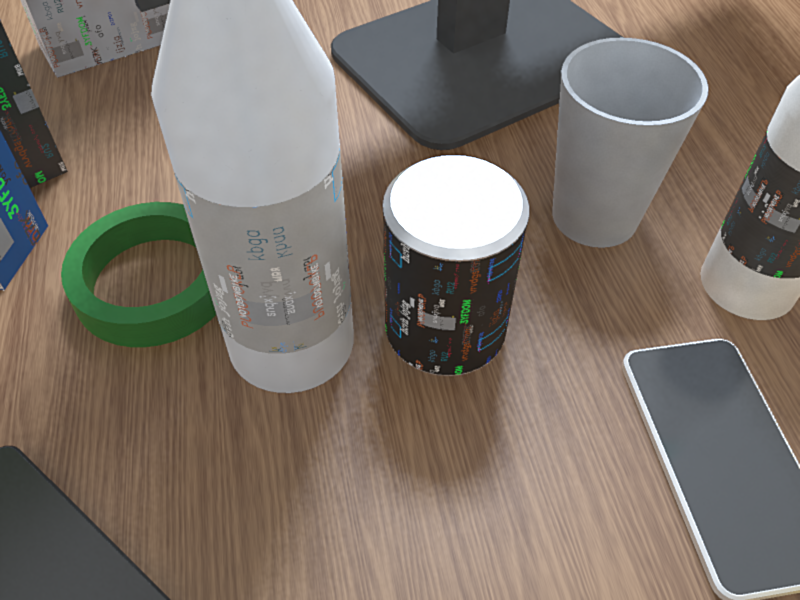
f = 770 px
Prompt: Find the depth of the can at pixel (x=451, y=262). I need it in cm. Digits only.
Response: 37.0

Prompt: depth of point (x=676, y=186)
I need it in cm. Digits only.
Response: 55.4

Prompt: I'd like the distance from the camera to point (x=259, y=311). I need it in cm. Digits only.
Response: 38.5

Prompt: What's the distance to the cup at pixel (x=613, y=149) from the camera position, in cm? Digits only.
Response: 44.0

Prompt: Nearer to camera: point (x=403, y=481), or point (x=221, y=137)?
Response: point (x=221, y=137)

